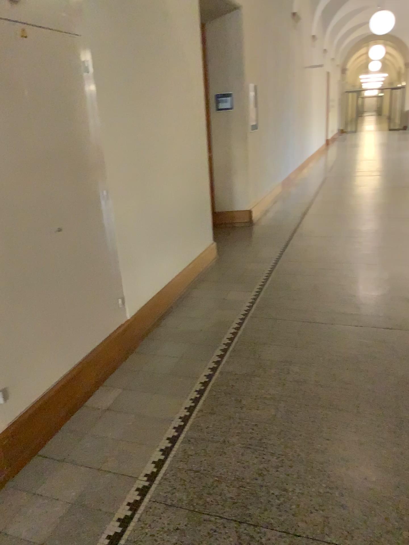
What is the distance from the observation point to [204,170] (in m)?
4.30

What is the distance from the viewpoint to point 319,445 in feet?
6.90

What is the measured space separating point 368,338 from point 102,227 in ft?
6.19

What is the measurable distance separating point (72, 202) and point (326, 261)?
9.48 feet

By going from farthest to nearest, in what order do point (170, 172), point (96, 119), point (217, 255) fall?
point (217, 255), point (170, 172), point (96, 119)

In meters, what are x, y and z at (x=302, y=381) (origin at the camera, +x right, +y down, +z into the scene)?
(0.57, 0.66, 2.61)

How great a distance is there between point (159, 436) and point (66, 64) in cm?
192

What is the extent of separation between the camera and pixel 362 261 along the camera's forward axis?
14.7ft

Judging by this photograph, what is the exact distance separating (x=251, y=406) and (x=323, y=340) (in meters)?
0.87

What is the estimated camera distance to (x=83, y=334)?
101 inches

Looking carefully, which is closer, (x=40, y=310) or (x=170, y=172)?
(x=40, y=310)

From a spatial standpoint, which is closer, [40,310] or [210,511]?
[210,511]

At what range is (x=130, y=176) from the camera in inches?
117

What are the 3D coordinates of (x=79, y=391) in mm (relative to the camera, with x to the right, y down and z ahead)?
(-692, 694, 2502)

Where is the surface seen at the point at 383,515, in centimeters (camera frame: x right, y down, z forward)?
(68, 95, 172)

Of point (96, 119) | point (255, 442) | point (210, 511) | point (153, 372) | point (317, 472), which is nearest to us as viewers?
point (210, 511)

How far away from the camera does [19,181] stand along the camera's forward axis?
2025mm

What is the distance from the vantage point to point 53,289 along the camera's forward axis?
2287 millimetres

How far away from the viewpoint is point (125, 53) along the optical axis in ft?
9.22

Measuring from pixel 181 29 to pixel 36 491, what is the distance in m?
3.36

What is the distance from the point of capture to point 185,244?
394 centimetres

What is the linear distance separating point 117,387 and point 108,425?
352 millimetres

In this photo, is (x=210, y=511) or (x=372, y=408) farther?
(x=372, y=408)
